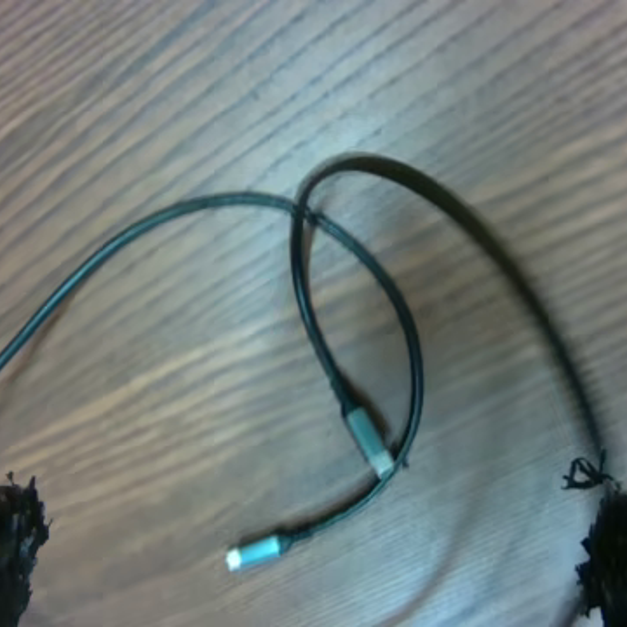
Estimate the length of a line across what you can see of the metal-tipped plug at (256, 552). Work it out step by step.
Actual span ≈ 3.2 cm
Opposite edges: (227, 561), (291, 542)
Span in pixels = √((291 - 227)² + (561 - 542)²) = 67 px
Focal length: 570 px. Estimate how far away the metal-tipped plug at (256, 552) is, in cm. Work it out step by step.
Depth = focal length · actual span / span in pixels = 570 · 3.2 / 67 = 27.2 cm
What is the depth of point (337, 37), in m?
0.219
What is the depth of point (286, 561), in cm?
26.1
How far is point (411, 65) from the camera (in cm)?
21.8
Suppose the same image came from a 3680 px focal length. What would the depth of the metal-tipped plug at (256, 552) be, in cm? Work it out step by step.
Depth = focal length · actual span / span in pixels = 3680 · 3.2 / 67 = 175.8 cm
